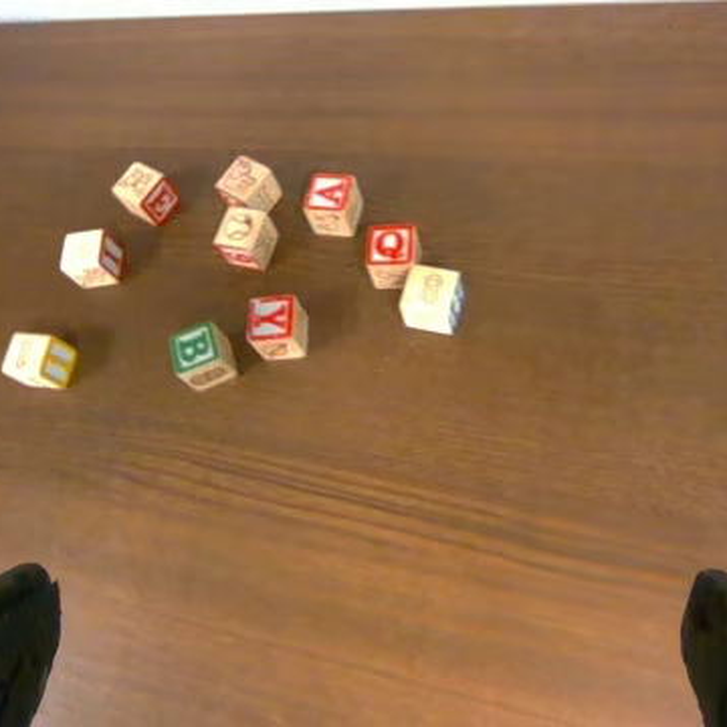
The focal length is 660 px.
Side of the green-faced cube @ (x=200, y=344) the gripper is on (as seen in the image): right
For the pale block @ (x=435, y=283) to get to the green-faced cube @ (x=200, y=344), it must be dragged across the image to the left.
